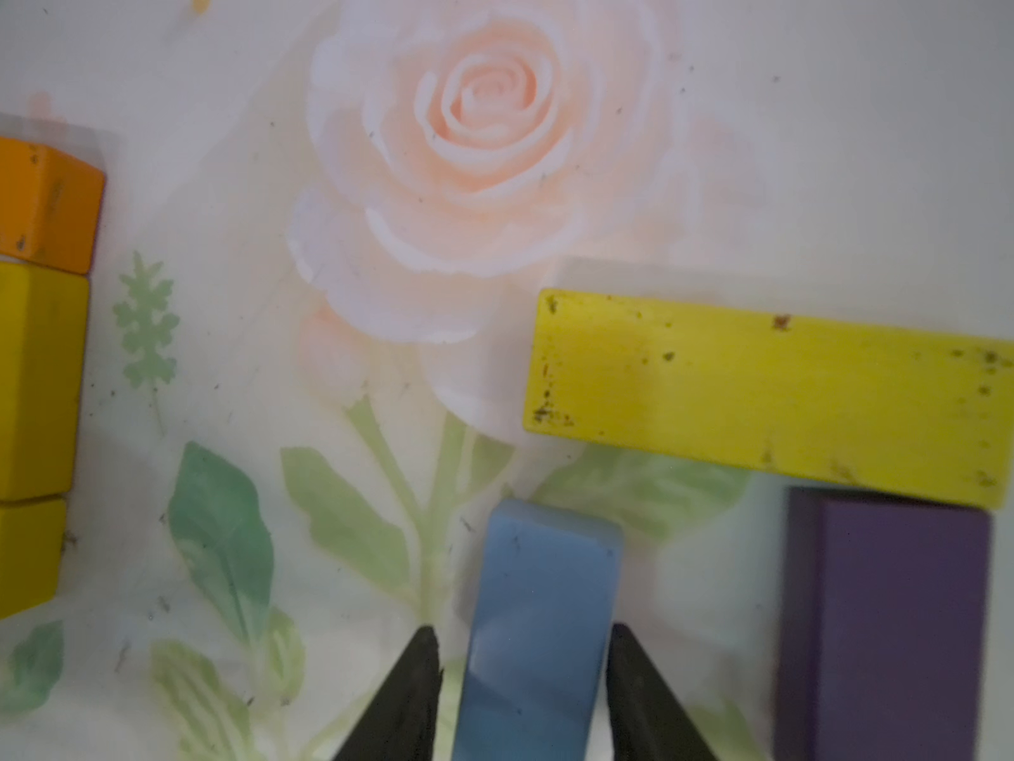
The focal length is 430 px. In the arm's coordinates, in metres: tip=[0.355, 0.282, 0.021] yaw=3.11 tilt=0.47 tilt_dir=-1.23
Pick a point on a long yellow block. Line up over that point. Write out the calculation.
Long yellow block: pixel (774, 388)
Going straight down, the gripper lands at: (523, 639)
Error right in the picture ≈ 0.048 m
Error up in the picture ≈ 0.053 m
Picture right, in the arm's axes = (cos(yaw), sin(yaw)) = (cos(3.11), sin(3.11)) = (-1.000, 0.032)
Picture up, in the arm's axes = (-sin(yaw), cos(yaw)) = (-0.032, -1.000)
Move = error right × picture right + error up × picture up = 0.048 × (-1.000, 0.032) + 0.053 × (-0.032, -1.000) = (-0.050, -0.051) m
Goal = tip + move = (0.355, 0.282) + (-0.050, -0.051) = (0.305, 0.231) m
Distance to move = √((-0.050)² + (-0.051)²) = 0.071 m
Lined up before the move (within 0.02 m)? 0.071 ≥ 0.02, so no
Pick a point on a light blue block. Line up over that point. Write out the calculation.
Light blue block: pixel (543, 578)
Going straight down, the gripper lands at: (523, 639)
Error right in the picture ≈ 0.004 m
Error up in the picture ≈ 0.016 m
Picture right, in the arm's axes = (cos(yaw), sin(yaw)) = (cos(3.11), sin(3.11)) = (-1.000, 0.032)
Picture up, in the arm's axes = (-sin(yaw), cos(yaw)) = (-0.032, -1.000)
Move = error right × picture right + error up × picture up = 0.004 × (-1.000, 0.032) + 0.016 × (-0.032, -1.000) = (-0.005, -0.016) m
Goal = tip + move = (0.355, 0.282) + (-0.005, -0.016) = (0.350, 0.266) m
Distance to move = √((-0.005)² + (-0.016)²) = 0.017 m
Lined up before the move (within 0.02 m)? 0.017 < 0.02, so yes
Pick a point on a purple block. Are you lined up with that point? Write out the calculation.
Purple block: pixel (892, 626)
Going straight down, the gripper lands at: (523, 639)
Error right in the picture ≈ 0.071 m
Error up in the picture ≈ 0.011 m
Picture right, in the arm's axes = (cos(yaw), sin(yaw)) = (cos(3.11), sin(3.11)) = (-1.000, 0.032)
Picture up, in the arm's axes = (-sin(yaw), cos(yaw)) = (-0.032, -1.000)
Move = error right × picture right + error up × picture up = 0.071 × (-1.000, 0.032) + 0.011 × (-0.032, -1.000) = (-0.071, -0.009) m
Goal = tip + move = (0.355, 0.282) + (-0.071, -0.009) = (0.284, 0.273) m
Distance to move = √((-0.071)² + (-0.009)²) = 0.072 m
Lined up (within 0.02 m)? 0.072 ≥ 0.02, so no
